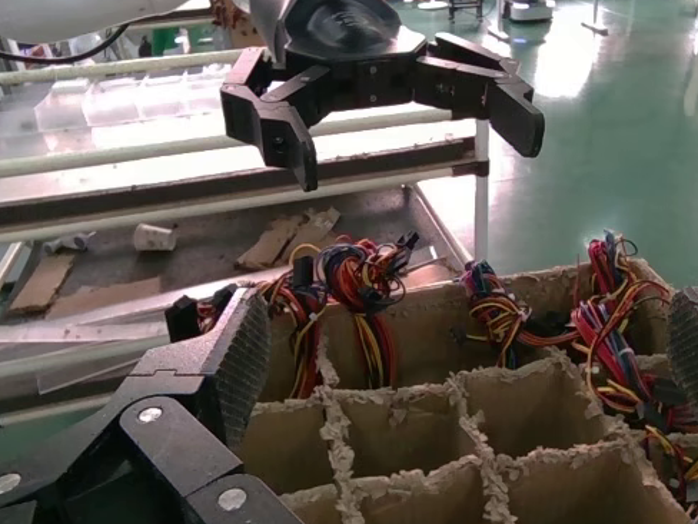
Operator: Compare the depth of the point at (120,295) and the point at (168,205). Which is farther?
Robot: The point at (120,295).
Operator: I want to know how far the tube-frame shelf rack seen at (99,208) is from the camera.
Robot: 108.9 cm.
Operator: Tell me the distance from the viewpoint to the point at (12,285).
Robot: 170.6 cm.
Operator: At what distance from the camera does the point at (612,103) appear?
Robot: 341.4 cm.
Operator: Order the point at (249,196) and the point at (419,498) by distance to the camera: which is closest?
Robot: The point at (419,498).
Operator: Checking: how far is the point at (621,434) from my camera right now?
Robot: 38.4 cm.
